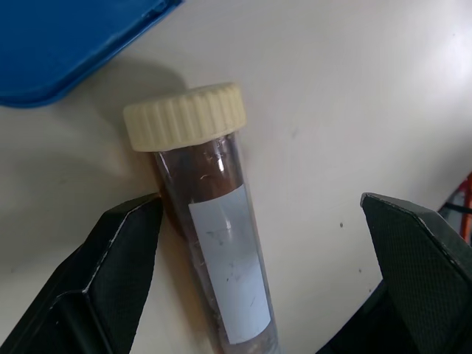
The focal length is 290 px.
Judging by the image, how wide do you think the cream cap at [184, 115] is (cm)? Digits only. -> 1.5
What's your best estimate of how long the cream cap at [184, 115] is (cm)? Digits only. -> 3.5
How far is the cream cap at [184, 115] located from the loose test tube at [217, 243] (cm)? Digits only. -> 4.1
